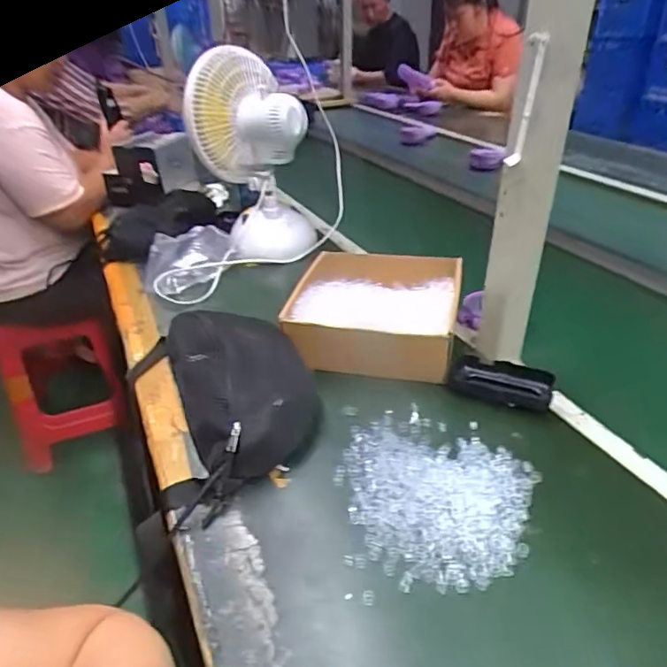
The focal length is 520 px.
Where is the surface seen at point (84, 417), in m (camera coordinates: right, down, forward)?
(-0.693, 0.235, 1.460)

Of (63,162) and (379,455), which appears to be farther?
(63,162)

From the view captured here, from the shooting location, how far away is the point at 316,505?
485mm

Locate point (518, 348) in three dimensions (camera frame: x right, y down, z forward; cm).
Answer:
(23.0, 1.8, 65.1)

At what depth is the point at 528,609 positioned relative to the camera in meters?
0.390

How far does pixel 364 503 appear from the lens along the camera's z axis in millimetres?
474

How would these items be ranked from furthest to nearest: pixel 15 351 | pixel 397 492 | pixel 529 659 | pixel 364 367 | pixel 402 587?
pixel 15 351 → pixel 364 367 → pixel 397 492 → pixel 402 587 → pixel 529 659

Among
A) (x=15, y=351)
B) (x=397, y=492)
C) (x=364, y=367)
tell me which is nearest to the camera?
(x=397, y=492)

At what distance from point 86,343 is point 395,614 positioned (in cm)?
127.1

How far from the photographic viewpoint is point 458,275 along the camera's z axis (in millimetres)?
729

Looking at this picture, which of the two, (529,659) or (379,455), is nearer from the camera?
(529,659)

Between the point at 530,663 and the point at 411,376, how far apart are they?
0.315 m

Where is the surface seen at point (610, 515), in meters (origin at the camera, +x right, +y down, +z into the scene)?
(0.240, 0.157, 0.454)

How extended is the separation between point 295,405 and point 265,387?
36 mm

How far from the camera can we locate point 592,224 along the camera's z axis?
1.181 meters

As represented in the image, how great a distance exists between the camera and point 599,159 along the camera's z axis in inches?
65.18

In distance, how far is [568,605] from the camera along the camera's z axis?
39.2 centimetres

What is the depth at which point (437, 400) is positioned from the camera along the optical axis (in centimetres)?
58.6

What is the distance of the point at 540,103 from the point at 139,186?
3.113 ft

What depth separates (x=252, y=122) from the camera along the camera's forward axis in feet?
2.875

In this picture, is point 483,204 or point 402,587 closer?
point 402,587

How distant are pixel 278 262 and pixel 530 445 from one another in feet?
1.788

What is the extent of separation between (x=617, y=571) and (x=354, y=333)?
1.104 ft
